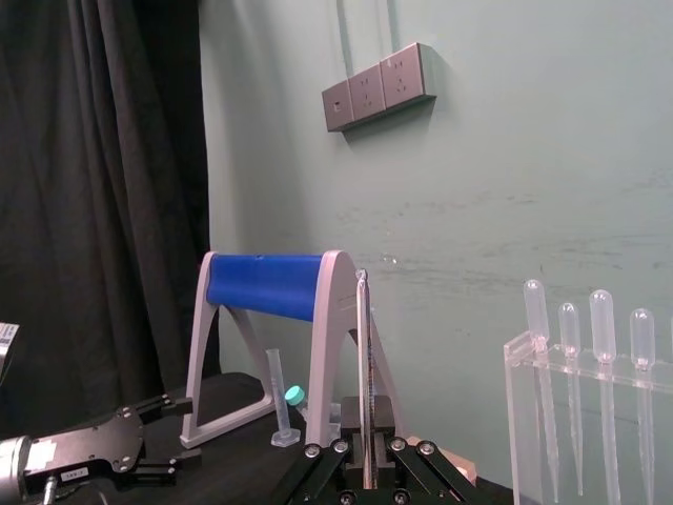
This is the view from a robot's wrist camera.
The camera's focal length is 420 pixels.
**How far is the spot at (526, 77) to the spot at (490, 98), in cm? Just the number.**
6.0

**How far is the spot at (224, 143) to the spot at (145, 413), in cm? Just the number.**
103.2

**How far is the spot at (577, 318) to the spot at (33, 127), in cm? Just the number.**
126.8

